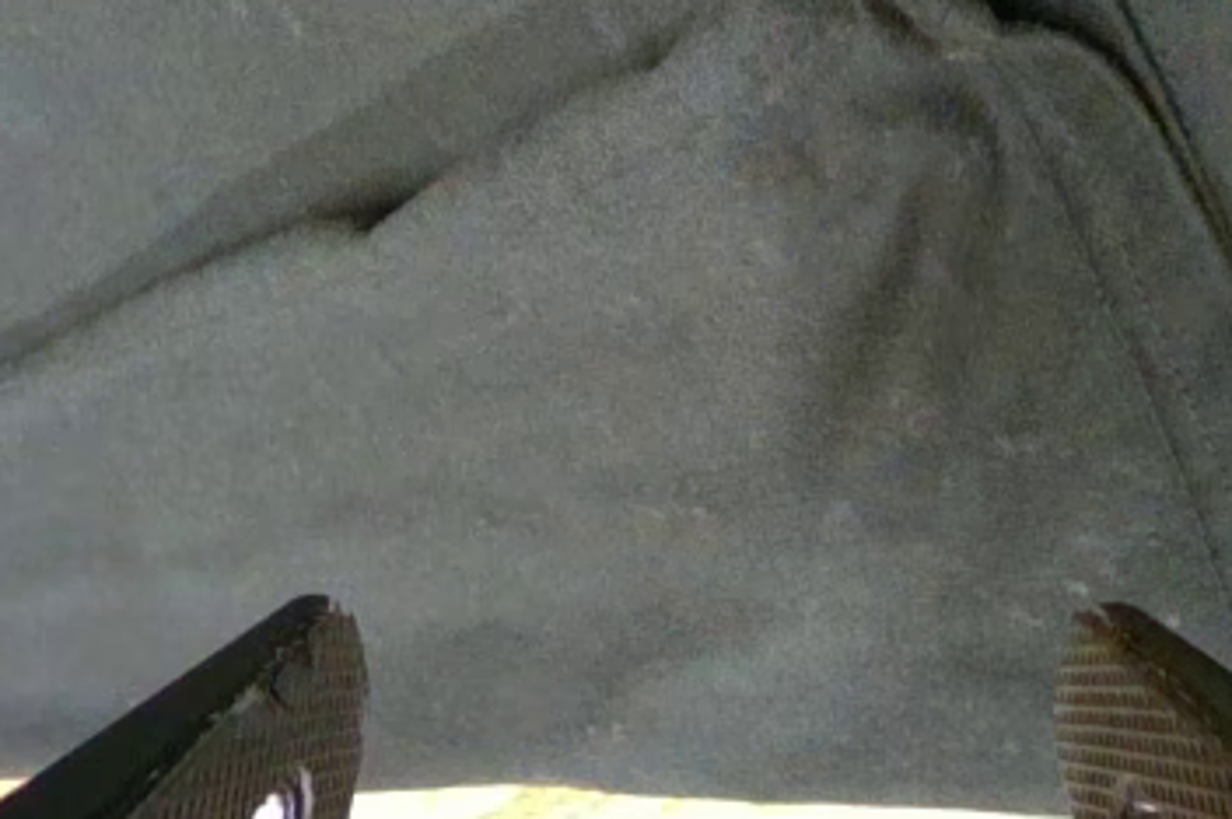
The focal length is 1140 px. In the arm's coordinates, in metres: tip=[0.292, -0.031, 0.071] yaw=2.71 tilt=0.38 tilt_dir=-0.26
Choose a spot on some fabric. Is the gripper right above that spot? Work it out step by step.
Fabric: pixel (449, 127)
Where the gripper would land: (916, 245)
Gap right in the image ~ -0.077 m
Gap up in the image ~ 0.005 m
Image right, in the arm's axes = (cos(yaw), sin(yaw)) = (cos(2.71), sin(2.71)) = (-0.908, 0.418)
Image up, in the arm's axes = (-sin(yaw), cos(yaw)) = (-0.418, -0.908)
Move = gap right * image right + gap up * image up = -0.077 * (-0.908, 0.418) + 0.005 * (-0.418, -0.908) = (0.068, -0.037) m
Target = tip + move = (0.292, -0.031) + (0.068, -0.037) = (0.360, -0.068) m
Distance to move = sqrt(0.068**2 + (-0.037)**2) = 0.077 m
Lined up (within 0.02 m)? 0.077 >= 0.02, so no
